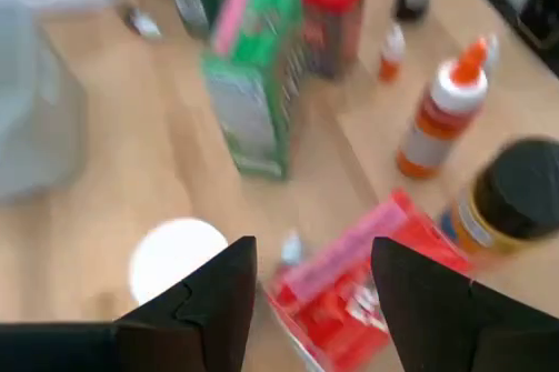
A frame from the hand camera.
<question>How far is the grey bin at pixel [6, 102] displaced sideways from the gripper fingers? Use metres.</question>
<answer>Left by 0.274 metres</answer>
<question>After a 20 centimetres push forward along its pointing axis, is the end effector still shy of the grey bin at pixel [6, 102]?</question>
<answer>Yes</answer>
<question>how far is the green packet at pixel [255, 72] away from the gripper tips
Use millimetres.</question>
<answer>109 millimetres</answer>
